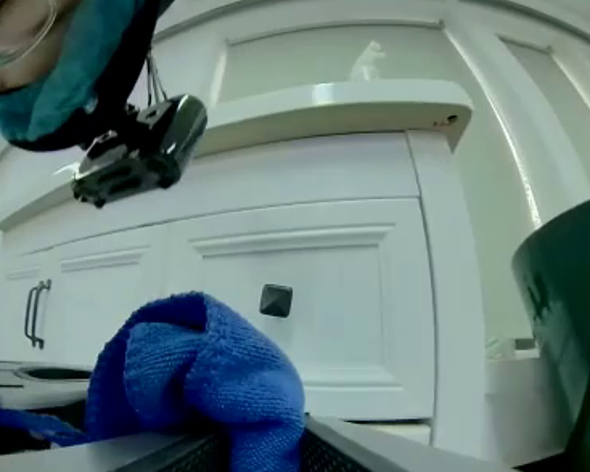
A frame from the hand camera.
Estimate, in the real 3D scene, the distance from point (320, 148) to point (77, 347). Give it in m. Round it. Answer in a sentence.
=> My estimate is 0.44 m.
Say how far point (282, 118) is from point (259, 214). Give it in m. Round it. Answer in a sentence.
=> It comes to 0.12 m.
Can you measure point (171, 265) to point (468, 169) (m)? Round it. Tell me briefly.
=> approx 1.31 m
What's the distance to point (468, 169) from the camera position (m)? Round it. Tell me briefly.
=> About 1.07 m.
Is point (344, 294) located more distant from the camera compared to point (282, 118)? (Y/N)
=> N
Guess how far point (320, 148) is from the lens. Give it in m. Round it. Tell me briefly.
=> 0.30 m or so.
